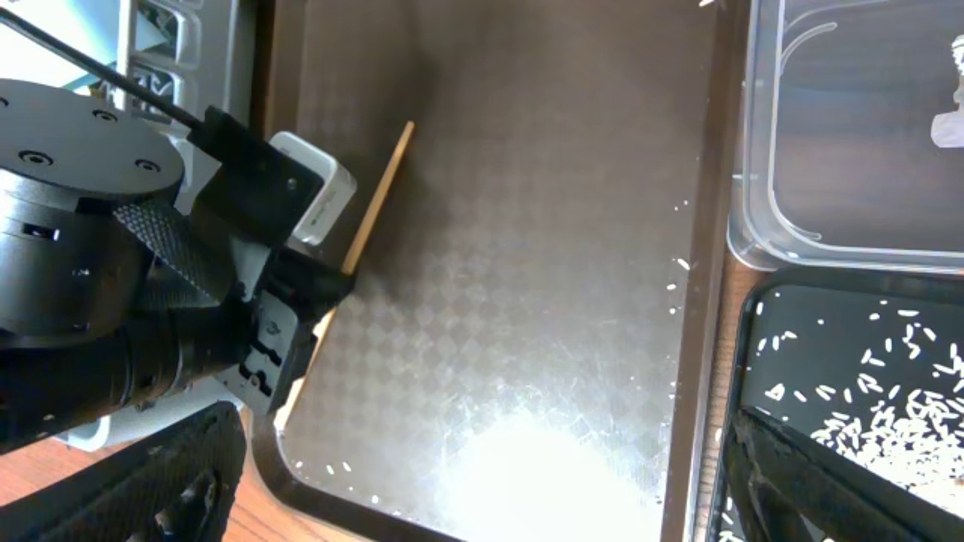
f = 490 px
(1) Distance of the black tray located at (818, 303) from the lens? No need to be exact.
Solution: 23 cm.
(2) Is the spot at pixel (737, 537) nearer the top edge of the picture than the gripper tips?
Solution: No.
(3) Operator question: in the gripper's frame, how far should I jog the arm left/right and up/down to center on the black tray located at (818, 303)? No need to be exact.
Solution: Right 16 cm; down 4 cm.
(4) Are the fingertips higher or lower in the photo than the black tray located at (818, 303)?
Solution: Lower.
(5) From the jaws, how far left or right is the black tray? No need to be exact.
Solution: Right 16 cm.
